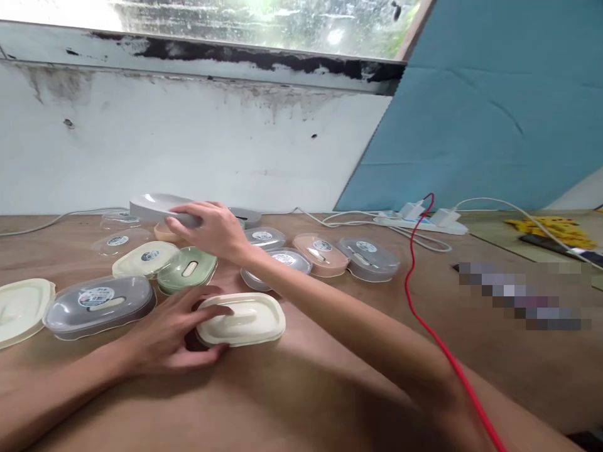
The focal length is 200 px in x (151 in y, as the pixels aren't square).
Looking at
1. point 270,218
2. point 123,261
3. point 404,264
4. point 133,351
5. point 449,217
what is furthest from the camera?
point 449,217

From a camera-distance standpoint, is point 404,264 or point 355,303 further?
point 404,264

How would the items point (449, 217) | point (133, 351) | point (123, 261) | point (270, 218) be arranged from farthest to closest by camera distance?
point (449, 217), point (270, 218), point (123, 261), point (133, 351)

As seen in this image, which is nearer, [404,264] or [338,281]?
[338,281]

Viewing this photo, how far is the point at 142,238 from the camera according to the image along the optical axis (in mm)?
393

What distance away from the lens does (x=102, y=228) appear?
38.7 centimetres

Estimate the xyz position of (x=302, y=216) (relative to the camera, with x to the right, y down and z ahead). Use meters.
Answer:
(-0.003, -0.041, 0.696)

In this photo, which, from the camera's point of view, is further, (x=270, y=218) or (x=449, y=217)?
(x=449, y=217)

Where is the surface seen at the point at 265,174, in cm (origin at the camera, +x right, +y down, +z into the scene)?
(-10.3, -19.4, 56.3)

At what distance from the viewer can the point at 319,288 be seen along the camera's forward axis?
0.25 meters

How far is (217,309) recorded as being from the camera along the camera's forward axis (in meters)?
0.25

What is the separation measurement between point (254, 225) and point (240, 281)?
25.5cm

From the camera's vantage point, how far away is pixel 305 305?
24.8 centimetres

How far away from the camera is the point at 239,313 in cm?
29.8

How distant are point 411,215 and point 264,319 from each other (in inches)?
24.74

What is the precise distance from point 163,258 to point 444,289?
23.21 inches

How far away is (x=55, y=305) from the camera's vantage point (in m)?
0.19

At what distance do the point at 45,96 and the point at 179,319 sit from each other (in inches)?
23.60

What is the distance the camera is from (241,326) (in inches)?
11.02

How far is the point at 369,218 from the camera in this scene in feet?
2.57

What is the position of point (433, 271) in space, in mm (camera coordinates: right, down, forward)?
(275, 134, 565)

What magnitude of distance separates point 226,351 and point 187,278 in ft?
0.53

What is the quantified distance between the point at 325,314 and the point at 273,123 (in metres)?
0.53
